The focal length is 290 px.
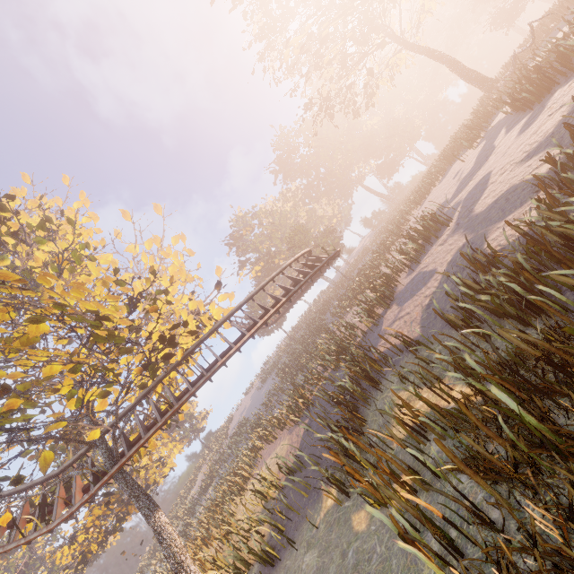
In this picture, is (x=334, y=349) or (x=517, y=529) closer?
(x=517, y=529)

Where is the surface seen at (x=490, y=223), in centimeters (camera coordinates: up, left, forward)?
(218, -701, 991)

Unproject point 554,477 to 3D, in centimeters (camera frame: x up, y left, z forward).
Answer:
(-194, -272, 292)

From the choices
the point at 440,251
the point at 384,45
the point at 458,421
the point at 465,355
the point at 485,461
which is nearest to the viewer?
the point at 485,461

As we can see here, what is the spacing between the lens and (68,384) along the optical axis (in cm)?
1016

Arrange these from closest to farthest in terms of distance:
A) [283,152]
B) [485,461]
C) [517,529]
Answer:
[517,529]
[485,461]
[283,152]

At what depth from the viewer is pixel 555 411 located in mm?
3750

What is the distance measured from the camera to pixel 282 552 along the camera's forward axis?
863 centimetres

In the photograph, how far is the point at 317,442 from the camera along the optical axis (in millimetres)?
11391

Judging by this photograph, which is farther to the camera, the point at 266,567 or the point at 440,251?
the point at 440,251

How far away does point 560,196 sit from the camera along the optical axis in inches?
253

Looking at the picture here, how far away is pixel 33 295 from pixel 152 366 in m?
5.29

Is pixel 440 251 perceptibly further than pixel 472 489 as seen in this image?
Yes

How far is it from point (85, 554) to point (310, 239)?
4044 centimetres

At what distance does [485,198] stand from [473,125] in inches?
526

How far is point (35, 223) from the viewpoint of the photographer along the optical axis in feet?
46.4

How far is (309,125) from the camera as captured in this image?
6391 cm

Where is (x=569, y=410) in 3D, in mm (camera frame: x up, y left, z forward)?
(-1485, -3398, 3457)

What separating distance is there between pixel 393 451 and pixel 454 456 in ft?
13.1

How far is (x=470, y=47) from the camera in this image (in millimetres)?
62219

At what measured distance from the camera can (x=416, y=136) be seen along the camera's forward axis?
2130 inches

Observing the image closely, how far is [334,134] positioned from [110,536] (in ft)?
234

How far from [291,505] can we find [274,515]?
55.2 inches
